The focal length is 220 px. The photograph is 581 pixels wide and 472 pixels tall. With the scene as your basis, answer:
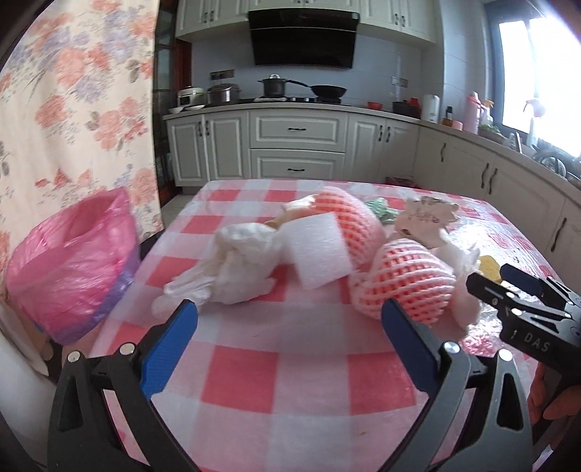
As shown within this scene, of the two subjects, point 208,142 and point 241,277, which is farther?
point 208,142

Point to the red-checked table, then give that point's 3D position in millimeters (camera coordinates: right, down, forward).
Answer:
[291, 381], at (1, 111, 149)

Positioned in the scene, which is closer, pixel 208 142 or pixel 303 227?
pixel 303 227

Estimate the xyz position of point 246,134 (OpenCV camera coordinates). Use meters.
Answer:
(-0.335, -0.806, 1.573)

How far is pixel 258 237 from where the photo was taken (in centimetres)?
19.1

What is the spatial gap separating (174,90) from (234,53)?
2.358 feet

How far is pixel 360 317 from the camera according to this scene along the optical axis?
0.200m

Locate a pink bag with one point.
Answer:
(73, 261)

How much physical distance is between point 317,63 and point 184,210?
194.7 cm

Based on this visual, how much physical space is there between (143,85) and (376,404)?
33.06 inches

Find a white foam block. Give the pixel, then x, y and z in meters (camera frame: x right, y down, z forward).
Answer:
[320, 251], at (0.027, 0.010, 0.195)

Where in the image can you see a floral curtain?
(73,91)

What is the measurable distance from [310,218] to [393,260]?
3.22 inches

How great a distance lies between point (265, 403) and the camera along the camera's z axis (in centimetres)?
13.3

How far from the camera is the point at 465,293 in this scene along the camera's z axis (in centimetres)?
16.6

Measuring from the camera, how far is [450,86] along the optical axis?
1143mm

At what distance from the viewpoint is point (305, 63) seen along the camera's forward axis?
1541 millimetres

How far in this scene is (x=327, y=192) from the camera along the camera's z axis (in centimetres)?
25.9

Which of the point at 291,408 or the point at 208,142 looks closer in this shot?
the point at 291,408

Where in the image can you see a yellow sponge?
(488, 263)

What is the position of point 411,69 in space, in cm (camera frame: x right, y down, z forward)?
(120.1, -168.0, 148.4)

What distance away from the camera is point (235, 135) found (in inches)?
62.36

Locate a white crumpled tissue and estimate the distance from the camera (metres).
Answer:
(236,269), 0.195 metres
